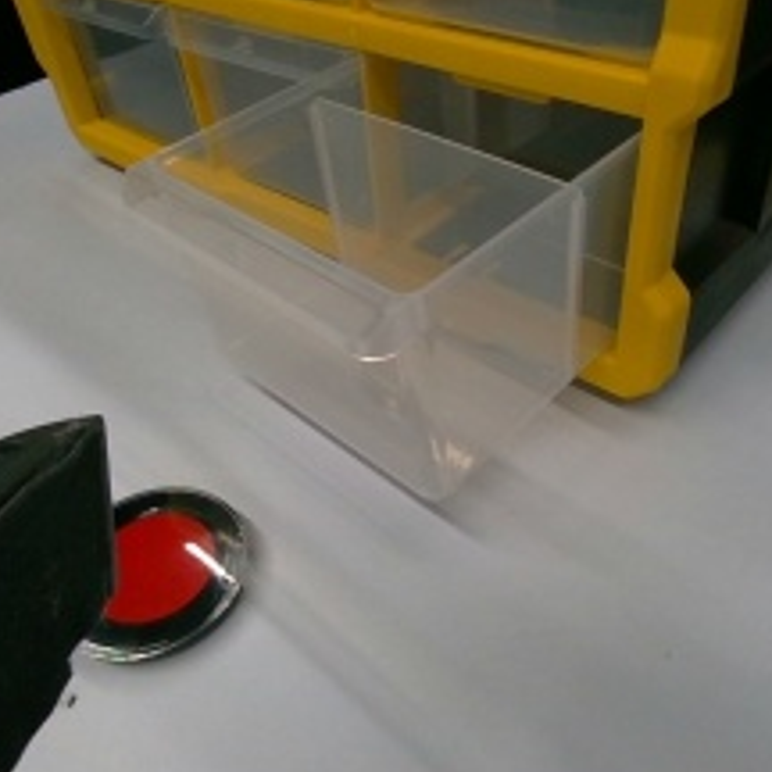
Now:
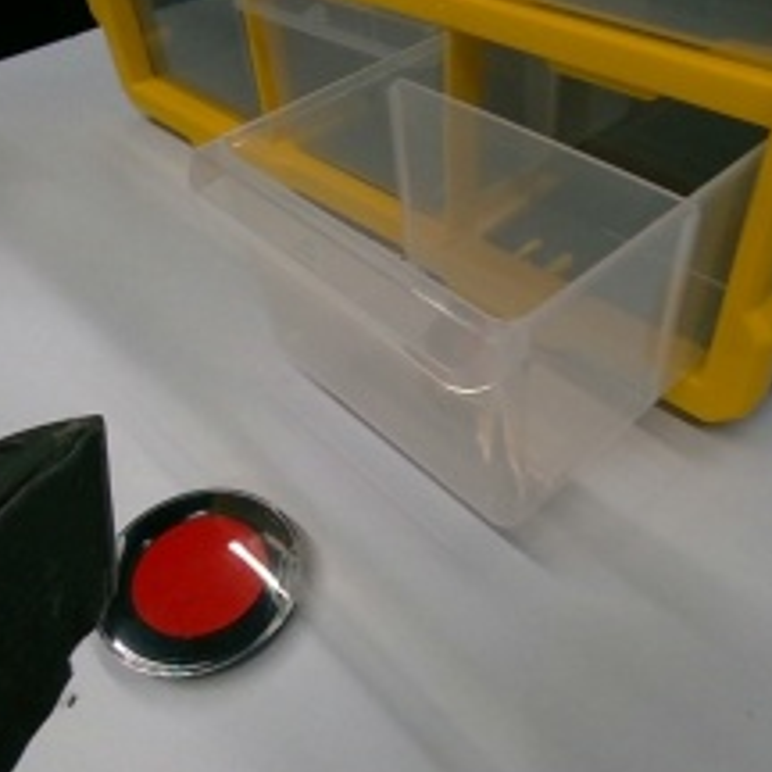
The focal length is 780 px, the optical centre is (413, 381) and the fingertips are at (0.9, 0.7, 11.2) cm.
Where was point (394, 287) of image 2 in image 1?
[306, 272]
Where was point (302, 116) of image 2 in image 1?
[228, 137]
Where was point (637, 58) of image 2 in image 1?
[528, 66]
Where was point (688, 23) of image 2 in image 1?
[571, 33]
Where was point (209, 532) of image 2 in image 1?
[161, 526]
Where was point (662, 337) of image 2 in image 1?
[569, 319]
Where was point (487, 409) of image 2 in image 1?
[396, 377]
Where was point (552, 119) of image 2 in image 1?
[473, 135]
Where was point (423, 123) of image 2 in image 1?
[346, 140]
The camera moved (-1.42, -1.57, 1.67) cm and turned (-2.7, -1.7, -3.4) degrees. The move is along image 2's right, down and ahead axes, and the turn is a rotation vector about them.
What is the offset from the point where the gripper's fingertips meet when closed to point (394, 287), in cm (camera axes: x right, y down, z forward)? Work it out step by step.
Match in image 1: (306, 272)
Lens distortion: small
With the camera's turn undone = (306, 272) rotated by (2.7, 1.7, 3.4) degrees = (336, 229)
Disparity in x = 336 - 394 = -58 px
Pixels from centre = 336 - 413 = -77 px
Depth = (focal length * move right - pixels from centre * move ahead) / disparity = (780 * (-1.42) - (-77) * 1.67) / (-58) = (-1107.6 - (-128.59)) / (-58) = -979.01 / (-58) = 16.9 cm
Right of the camera = (x - centre x) * depth / focal length = (394 - 413) * 16.9 / 780 = -0.4 cm
Down from the camera = (y - centre y) * depth / focal length = (287 - 381) * 16.9 / 780 = -2.0 cm
Offset = (right, down, depth) - fingertips = (-0.4, -2.0, 16.9) - (0.9, 0.7, 11.2) = (-1.3, -2.7, 5.7) cm
Between the fingers? no
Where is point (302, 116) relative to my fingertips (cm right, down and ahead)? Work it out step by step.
Match in image 1: (228, 137)
Lens distortion: small
With the camera's turn undone = (228, 137) rotated by (2.7, 1.7, 3.4) degrees = (265, 88)
Disparity in x = 265 - 302 = -37 px
Pixels from centre = 265 - 413 = -148 px
Depth = (focal length * move right - pixels from centre * move ahead) / disparity = (780 * (-1.42) - (-148) * 1.67) / (-37) = (-1107.6 - (-247.16)) / (-37) = -860.44 / (-37) = 23.3 cm
Right of the camera = (x - centre x) * depth / focal length = (302 - 413) * 23.3 / 780 = -3.3 cm
Down from the camera = (y - centre y) * depth / focal length = (116 - 381) * 23.3 / 780 = -7.9 cm
Offset = (right, down, depth) - fingertips = (-3.3, -7.9, 23.3) - (0.9, 0.7, 11.2) = (-4.2, -8.6, 12.1) cm
Between the fingers? no
